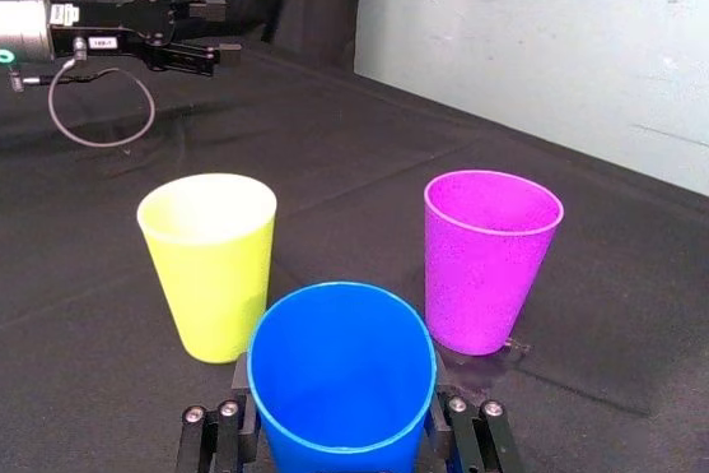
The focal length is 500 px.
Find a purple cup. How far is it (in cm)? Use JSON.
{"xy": [490, 259], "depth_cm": 21.9}
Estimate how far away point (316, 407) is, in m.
0.191
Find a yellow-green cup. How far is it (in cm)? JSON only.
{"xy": [208, 261], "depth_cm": 21.1}
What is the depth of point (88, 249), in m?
0.346
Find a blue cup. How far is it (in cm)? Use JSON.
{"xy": [341, 376], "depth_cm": 18.6}
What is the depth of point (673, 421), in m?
0.228
